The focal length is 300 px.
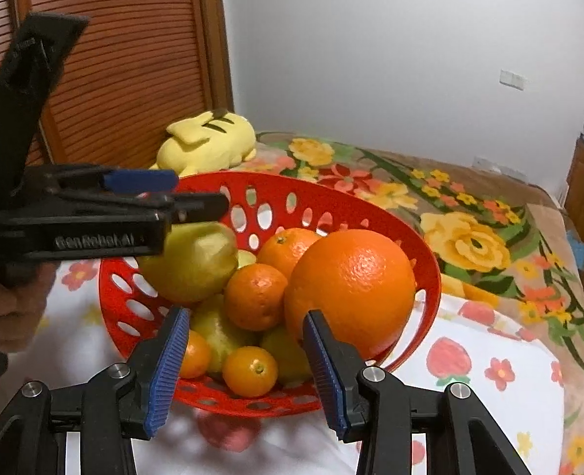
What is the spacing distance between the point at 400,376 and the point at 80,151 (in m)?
0.884

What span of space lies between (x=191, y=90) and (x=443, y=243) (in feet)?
3.349

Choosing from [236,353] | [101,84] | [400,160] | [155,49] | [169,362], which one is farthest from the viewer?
[400,160]

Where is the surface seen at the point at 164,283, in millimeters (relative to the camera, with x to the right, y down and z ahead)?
(-83, 31, 184)

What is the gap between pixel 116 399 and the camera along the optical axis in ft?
0.192

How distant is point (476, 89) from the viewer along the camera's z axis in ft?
4.695

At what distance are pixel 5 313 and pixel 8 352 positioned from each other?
38mm

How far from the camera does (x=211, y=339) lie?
195 mm

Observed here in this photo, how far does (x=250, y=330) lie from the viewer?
0.199 m

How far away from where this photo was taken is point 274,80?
1942 mm

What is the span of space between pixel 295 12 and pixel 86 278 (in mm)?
1990

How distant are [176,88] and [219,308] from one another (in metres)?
1.006

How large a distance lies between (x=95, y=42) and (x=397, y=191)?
107.0 centimetres

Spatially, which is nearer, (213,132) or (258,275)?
(258,275)

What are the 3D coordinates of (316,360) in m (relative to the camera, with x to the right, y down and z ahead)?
(0.009, 0.041, 0.096)

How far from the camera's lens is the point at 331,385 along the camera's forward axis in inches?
3.13

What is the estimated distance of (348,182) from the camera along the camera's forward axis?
1.048 meters

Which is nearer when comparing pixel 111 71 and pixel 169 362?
pixel 169 362

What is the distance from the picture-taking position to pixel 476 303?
0.464 metres

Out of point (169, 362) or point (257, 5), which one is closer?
point (169, 362)

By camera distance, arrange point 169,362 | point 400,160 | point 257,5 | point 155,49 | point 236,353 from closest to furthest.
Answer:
point 169,362
point 236,353
point 155,49
point 400,160
point 257,5

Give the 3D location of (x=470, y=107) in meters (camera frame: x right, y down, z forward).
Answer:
(1.134, -0.778, 1.512)

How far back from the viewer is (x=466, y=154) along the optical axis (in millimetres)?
1697
